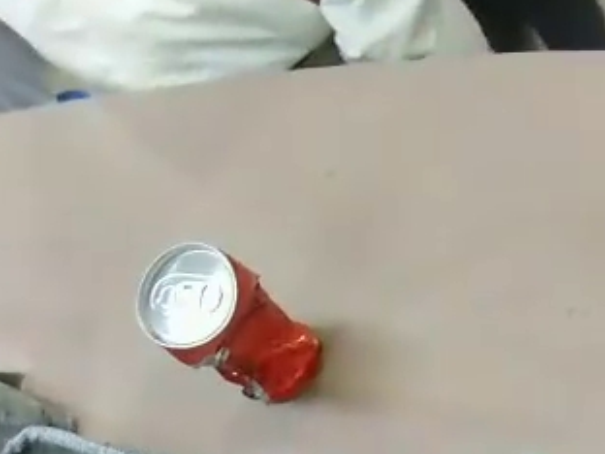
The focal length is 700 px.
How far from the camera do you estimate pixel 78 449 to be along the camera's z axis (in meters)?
0.349

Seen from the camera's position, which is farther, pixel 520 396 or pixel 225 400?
pixel 225 400

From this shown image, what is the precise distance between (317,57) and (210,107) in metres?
0.155

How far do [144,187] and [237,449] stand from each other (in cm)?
25.1

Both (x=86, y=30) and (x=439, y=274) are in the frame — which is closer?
(x=439, y=274)

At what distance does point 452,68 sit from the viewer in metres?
0.464

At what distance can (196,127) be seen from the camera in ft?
1.880

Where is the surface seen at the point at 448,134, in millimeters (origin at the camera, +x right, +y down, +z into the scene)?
(93, -60, 440)

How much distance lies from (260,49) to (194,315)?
40.1 cm

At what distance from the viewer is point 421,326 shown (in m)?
0.385

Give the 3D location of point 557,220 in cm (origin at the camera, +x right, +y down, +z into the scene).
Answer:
(14.2, -0.6, 37.4)

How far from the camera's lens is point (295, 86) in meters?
0.535

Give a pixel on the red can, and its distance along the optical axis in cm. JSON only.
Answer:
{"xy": [225, 324], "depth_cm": 31.0}

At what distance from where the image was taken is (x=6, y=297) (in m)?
0.605

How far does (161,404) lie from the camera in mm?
454

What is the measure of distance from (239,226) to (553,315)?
23.2 centimetres

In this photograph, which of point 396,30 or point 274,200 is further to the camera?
point 396,30

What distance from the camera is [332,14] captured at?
0.641m
